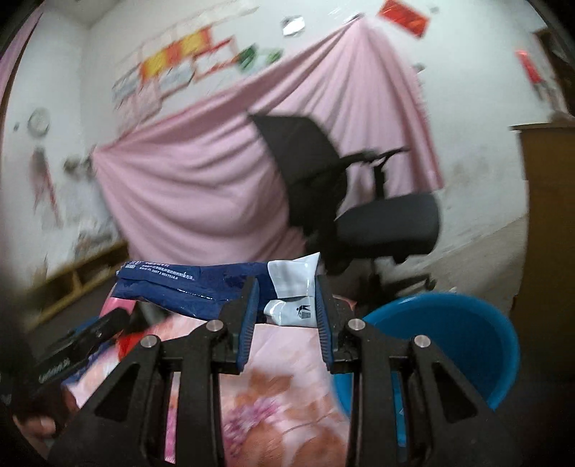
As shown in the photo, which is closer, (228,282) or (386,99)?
(228,282)

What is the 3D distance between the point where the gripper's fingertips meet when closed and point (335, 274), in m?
0.493

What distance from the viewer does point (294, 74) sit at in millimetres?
913

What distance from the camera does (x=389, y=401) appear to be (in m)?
0.041

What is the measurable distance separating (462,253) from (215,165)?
152.9 cm

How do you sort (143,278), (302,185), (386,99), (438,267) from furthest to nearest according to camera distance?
(438,267) → (386,99) → (302,185) → (143,278)

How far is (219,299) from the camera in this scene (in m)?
0.129

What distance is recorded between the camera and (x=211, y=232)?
109.3 cm

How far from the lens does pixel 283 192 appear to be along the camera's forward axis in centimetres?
103.2

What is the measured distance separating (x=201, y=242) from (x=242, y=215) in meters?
0.272

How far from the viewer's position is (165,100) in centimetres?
101.6

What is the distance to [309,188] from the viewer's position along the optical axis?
0.535 metres

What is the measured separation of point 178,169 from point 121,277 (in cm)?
103.4

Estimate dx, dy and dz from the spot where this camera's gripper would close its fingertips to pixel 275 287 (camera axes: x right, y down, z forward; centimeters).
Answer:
(-0.5, -0.4, -1.0)

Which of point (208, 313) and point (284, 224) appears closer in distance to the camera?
point (208, 313)

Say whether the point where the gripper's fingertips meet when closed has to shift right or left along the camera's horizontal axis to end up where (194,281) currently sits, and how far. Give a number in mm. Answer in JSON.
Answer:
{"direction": "left", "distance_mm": 62}

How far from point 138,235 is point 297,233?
918 mm

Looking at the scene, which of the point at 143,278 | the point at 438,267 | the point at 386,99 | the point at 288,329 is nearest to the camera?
the point at 143,278

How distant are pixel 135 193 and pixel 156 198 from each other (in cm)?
16.2

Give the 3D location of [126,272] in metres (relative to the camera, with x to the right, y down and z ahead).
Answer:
(-0.133, 0.038, 0.151)

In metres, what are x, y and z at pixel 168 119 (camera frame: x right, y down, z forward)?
(-0.627, -0.597, 0.980)

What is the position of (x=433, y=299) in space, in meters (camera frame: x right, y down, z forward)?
(0.261, 0.122, 0.304)

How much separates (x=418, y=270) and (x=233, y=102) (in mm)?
1354

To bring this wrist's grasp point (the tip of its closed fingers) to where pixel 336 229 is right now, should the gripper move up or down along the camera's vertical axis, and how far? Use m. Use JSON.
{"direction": "up", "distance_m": 0.035}

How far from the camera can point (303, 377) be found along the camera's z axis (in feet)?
0.635

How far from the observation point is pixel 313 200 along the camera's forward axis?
533 mm

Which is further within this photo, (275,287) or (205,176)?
(205,176)
